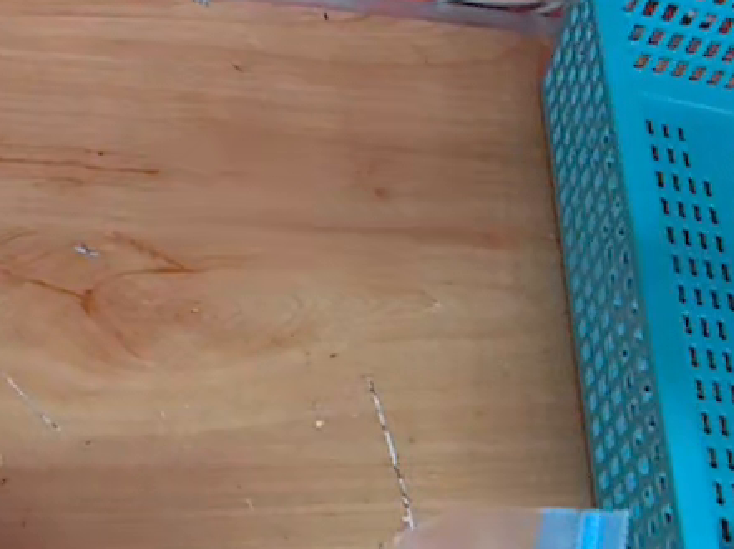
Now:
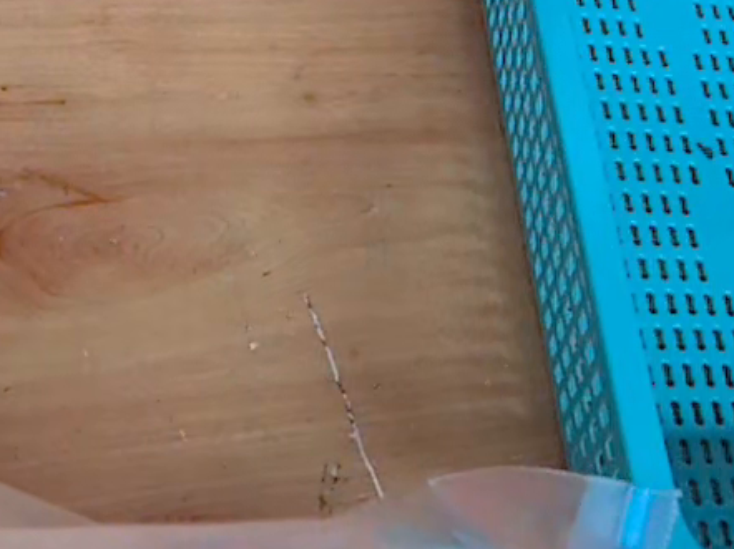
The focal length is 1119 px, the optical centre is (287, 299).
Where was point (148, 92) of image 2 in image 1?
[233, 170]
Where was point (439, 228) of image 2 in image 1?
[495, 328]
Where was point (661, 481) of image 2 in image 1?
out of view
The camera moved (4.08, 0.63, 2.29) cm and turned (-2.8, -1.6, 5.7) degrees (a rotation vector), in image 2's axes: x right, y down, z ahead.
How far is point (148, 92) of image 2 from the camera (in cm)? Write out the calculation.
In image 1: (233, 170)
Lens distortion: small, but non-square pixels can throw off triangulation
Estimated depth ≈ 46.2 cm
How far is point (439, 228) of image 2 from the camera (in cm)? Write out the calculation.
In image 1: (495, 328)
Lens distortion: small
Corrected for the turn = (495, 328) rotated by (2.8, 1.6, -5.7) degrees = (527, 251)
Parallax in x = 527 - 439 = 88 px
Pixels from centre = 527 - 287 = 240 px
Depth = (focal length · move right - pixels from centre · move ahead) / parallax = (1119 · 4.08 - 240 · 2.29) / 88 = (4565.52 - 549.6) / 88 = 4015.92 / 88 = 45.6 cm
